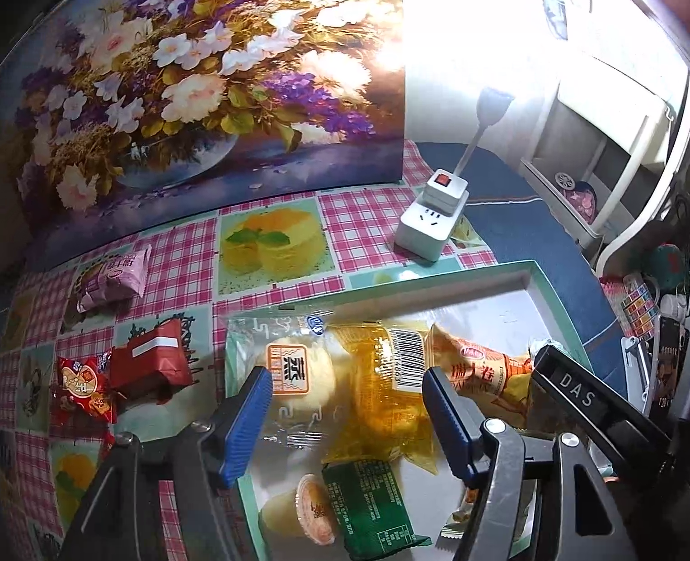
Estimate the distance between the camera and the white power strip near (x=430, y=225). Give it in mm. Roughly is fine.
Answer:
257 mm.
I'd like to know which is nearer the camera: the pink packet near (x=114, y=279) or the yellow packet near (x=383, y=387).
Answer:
The yellow packet.
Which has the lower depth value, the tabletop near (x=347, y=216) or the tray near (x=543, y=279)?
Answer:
The tray.
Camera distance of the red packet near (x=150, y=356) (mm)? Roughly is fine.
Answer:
176 mm.
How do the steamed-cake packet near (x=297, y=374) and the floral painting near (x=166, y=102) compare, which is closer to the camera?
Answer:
The steamed-cake packet.
